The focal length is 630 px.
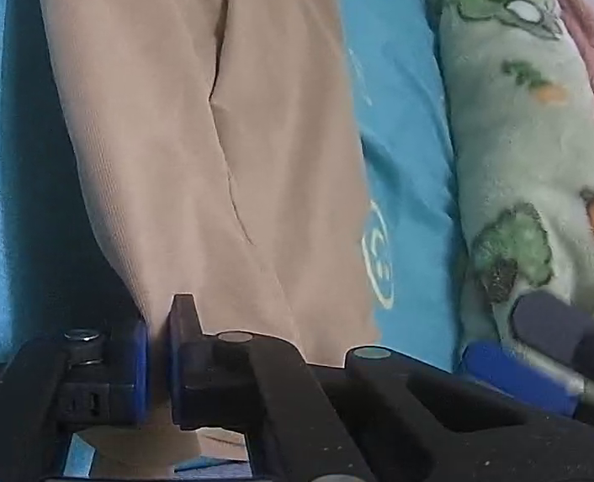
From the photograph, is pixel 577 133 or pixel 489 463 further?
pixel 577 133

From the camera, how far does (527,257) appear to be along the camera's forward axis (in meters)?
0.514

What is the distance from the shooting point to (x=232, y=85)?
31.6 cm

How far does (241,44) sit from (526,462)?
29.7 centimetres

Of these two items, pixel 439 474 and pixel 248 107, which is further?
pixel 248 107

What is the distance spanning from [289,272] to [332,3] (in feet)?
0.711

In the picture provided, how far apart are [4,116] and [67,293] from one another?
7.2cm

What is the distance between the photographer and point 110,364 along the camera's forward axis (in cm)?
10.8

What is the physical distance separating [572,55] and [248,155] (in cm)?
53.3

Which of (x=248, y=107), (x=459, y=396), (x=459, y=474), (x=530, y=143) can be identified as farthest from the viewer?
(x=530, y=143)

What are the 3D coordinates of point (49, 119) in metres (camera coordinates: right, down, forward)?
(-0.098, -0.048, 0.232)

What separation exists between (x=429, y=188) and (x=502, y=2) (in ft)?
0.961

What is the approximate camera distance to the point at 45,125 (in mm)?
230

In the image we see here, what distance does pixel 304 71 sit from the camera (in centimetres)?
37.8

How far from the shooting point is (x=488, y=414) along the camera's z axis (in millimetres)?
87

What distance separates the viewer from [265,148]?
1.074 ft

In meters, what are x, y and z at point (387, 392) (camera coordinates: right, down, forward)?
(0.014, 0.023, 0.092)

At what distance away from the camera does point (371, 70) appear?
0.568 meters

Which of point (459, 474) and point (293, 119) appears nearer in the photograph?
point (459, 474)

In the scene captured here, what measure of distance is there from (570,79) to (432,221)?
9.70 inches

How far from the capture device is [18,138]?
0.716ft

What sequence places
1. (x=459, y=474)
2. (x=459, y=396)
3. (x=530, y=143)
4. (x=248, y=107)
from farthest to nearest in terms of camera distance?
1. (x=530, y=143)
2. (x=248, y=107)
3. (x=459, y=396)
4. (x=459, y=474)

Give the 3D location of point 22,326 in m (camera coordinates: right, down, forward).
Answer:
(-0.095, 0.032, 0.206)
